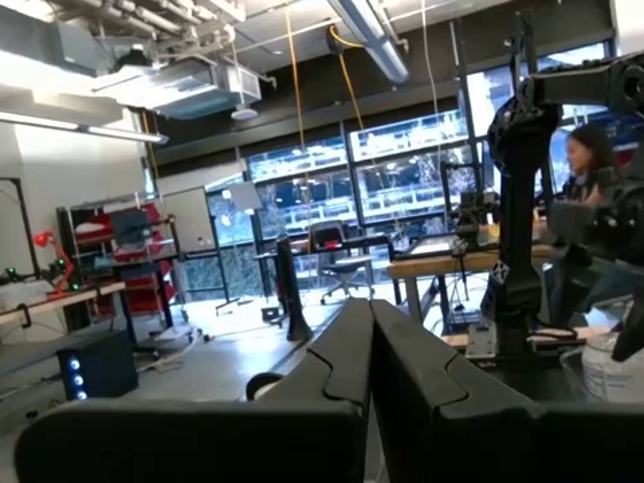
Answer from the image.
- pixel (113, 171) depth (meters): 5.17
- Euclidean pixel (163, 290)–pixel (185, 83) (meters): 2.10
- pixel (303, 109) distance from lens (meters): 5.10
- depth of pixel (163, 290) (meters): 4.20
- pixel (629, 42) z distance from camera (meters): 3.96
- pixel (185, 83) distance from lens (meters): 4.46
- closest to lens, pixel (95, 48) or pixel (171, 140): pixel (95, 48)
